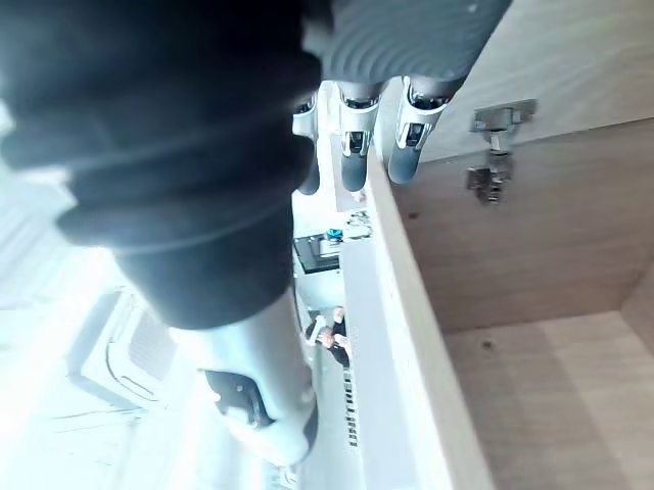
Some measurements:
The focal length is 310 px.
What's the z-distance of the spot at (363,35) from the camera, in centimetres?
About 7.3 centimetres.
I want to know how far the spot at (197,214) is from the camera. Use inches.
Its depth is about 2.4 inches.
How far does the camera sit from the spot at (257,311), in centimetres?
It's 7.9 centimetres away.
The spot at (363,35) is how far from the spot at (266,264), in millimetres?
That's roughly 59 millimetres.
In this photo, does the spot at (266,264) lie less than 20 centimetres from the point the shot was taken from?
yes
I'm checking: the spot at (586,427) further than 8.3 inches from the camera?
yes
